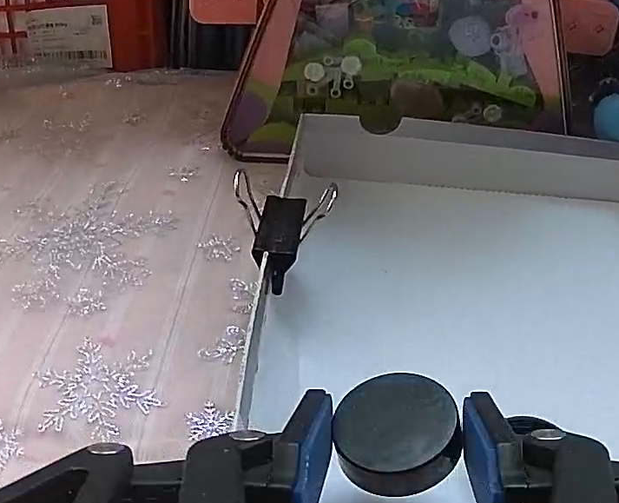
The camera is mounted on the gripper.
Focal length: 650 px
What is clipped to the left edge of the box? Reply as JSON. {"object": "binder clip"}
How far is it from the black round lid located at 396,435 over to pixel 588,70 (m)? Answer in a sentence. The distance of the black round lid located at 396,435 from pixel 588,70 is about 0.266 meters.
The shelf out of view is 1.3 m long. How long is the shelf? 1.3 m
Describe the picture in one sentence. A gripper holds a round black object over a white open box with a black binder clip on its edge, on a pinkish surface with a snowflake pattern.
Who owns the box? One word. Unknown
